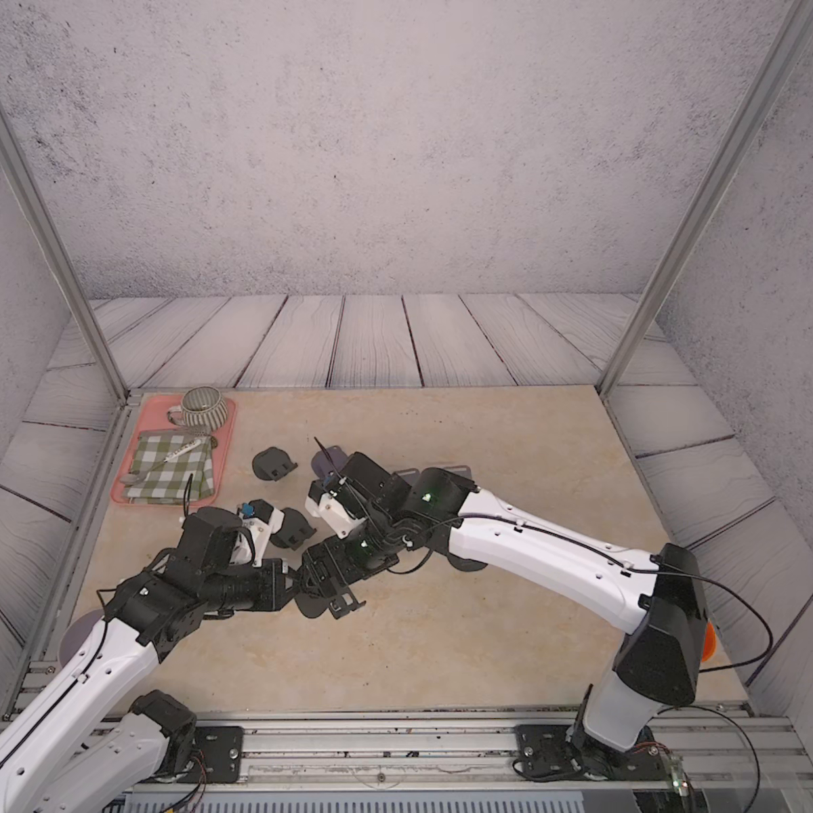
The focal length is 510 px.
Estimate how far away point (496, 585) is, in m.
0.922
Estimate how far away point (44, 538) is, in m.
0.956
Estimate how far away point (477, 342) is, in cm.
117.8
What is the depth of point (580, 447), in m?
1.121
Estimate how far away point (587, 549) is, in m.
0.472
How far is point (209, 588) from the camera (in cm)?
60.9
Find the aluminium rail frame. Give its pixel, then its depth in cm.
(209, 755), 73.6 cm
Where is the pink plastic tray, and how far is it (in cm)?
(152, 414), 120.4 cm
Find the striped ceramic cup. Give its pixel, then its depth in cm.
(206, 408), 110.3 cm
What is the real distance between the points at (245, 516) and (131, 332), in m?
0.645
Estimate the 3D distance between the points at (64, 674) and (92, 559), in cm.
51.4
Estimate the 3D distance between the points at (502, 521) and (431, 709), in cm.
47.2
